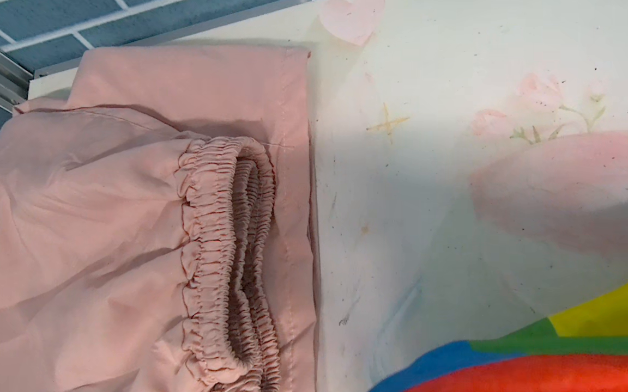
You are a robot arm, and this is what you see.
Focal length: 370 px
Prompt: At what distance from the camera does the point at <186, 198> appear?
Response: I'd estimate 23.0 centimeters.

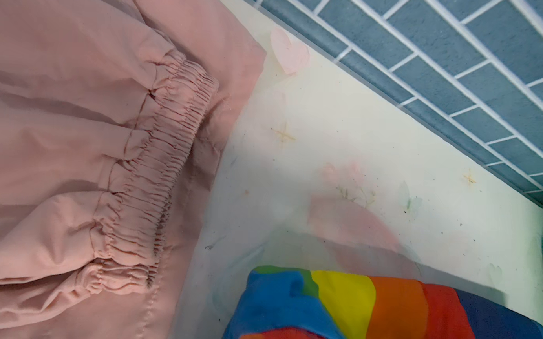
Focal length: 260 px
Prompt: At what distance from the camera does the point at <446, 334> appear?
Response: I'd estimate 25.7 centimeters.

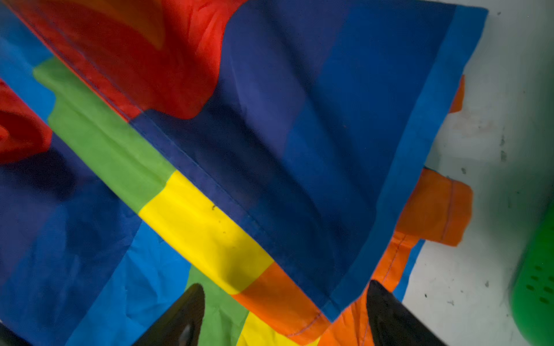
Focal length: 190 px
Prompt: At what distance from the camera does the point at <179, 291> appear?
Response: I'd estimate 17.3 centimeters.

